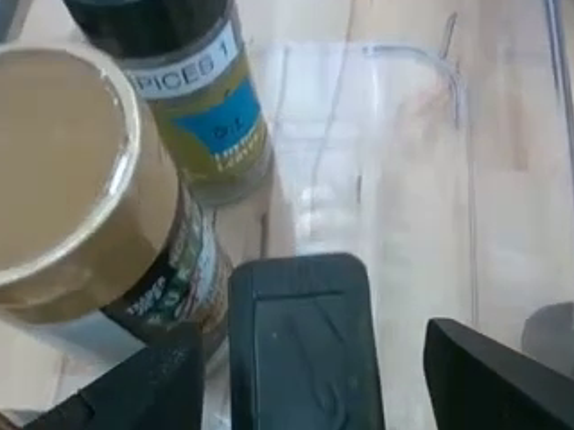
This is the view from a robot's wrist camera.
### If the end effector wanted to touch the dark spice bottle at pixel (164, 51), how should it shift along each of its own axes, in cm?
left 3.9 cm; up 5.1 cm; forward 6.7 cm

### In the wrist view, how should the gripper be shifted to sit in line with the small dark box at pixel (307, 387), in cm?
left 0.3 cm; down 1.1 cm

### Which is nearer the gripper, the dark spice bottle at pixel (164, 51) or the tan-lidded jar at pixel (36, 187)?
the tan-lidded jar

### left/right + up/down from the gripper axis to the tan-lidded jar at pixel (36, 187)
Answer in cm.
left 5.5 cm; up 2.8 cm

